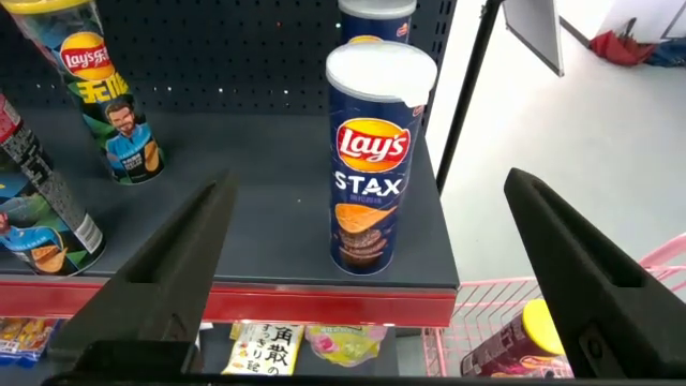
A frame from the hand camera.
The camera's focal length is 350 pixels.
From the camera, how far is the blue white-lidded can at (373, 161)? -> 23.8cm
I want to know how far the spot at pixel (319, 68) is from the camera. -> 49.9cm
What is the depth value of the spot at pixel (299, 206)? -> 41.2cm
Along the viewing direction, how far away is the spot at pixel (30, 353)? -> 66.3cm
